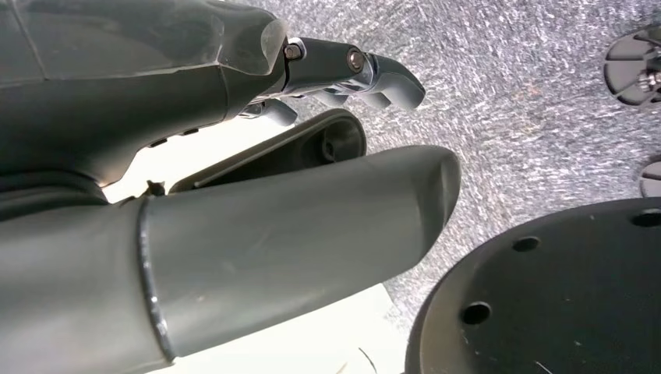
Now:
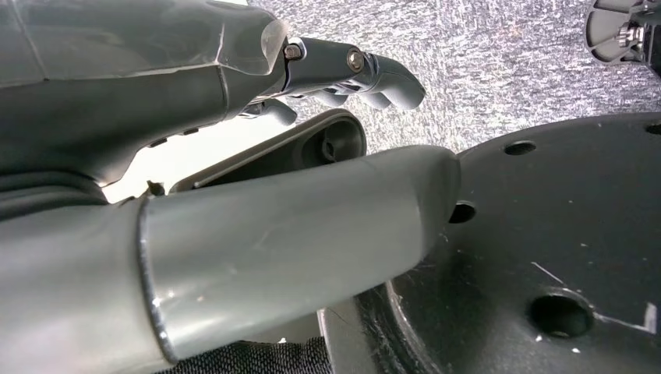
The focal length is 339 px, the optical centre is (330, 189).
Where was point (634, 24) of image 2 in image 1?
[652, 70]
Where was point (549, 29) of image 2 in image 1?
[567, 85]
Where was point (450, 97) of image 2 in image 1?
[484, 158]
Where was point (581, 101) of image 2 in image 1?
[622, 145]
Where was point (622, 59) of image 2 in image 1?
[653, 100]
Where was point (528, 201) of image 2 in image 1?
[533, 300]
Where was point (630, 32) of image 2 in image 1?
[650, 78]
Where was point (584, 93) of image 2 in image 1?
[623, 137]
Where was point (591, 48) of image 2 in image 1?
[615, 95]
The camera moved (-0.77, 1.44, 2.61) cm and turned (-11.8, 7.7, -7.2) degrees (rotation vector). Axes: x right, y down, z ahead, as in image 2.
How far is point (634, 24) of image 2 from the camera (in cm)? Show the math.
Match in image 1: (652, 70)
Lens distortion: small
With the camera's turn undone = (652, 70) rotated by (11.8, -7.7, 7.2) degrees = (611, 43)
Disparity in x = 611 − 634 = -23 px
Pixels from centre = 611 − 330 = 281 px
Depth = (focal length × move right − pixels from centre × move ahead) ÷ disparity = (339 × (-0.77) − 281 × 2.61) ÷ (-23) = (-261.03 − 733.41) ÷ (-23) = -994.44 ÷ (-23) = 43.2 cm
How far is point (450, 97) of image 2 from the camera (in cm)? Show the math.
Match in image 1: (484, 158)
Lens distortion: small
With the camera's turn undone = (484, 158) rotated by (11.8, -7.7, 7.2) degrees = (443, 106)
Disparity in y = 106 − 97 = 9 px, too small to triangulate
Depth by eye ≈ 78.9 cm
